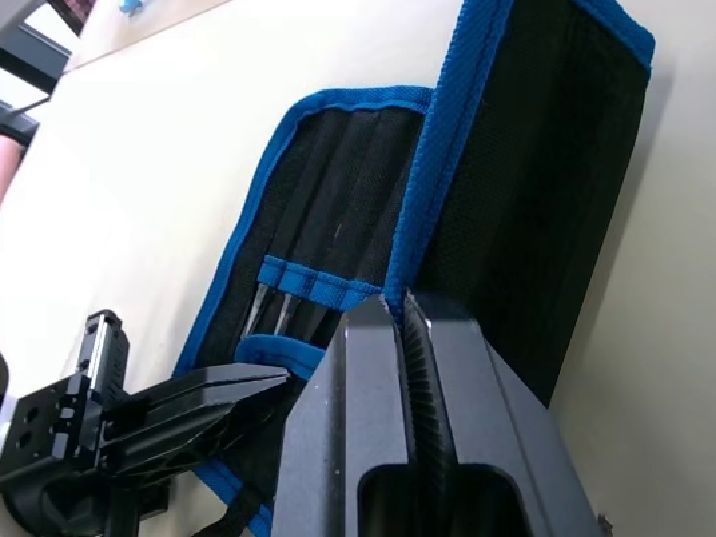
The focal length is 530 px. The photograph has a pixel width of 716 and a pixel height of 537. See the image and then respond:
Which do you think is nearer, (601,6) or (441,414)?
(441,414)

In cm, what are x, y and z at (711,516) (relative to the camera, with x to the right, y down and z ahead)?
(6.8, 4.8, 10.0)

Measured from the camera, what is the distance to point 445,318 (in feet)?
0.262

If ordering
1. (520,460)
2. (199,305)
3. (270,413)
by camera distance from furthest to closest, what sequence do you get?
(199,305) > (270,413) > (520,460)

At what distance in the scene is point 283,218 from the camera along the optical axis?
221mm

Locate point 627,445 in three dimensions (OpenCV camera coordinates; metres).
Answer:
(0.059, 0.039, 0.114)

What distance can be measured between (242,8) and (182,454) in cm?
30.0

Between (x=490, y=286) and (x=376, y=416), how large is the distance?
5.8cm

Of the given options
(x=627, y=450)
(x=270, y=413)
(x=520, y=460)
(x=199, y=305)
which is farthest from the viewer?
(x=199, y=305)

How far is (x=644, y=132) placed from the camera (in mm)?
141

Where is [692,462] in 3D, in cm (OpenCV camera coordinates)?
(6.8, 4.0, 10.6)

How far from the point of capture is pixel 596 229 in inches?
5.04

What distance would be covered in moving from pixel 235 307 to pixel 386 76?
0.116 metres

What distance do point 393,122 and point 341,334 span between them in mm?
137

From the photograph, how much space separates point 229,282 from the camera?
0.229 m

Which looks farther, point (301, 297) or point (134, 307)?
point (134, 307)

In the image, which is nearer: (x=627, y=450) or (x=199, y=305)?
(x=627, y=450)

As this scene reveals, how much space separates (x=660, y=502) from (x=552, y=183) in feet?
0.234

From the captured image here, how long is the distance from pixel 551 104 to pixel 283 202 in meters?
0.132

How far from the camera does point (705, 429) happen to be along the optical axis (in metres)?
0.107

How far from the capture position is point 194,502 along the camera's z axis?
205mm

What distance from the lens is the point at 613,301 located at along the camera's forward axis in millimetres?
130

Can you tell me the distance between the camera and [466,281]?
0.110m
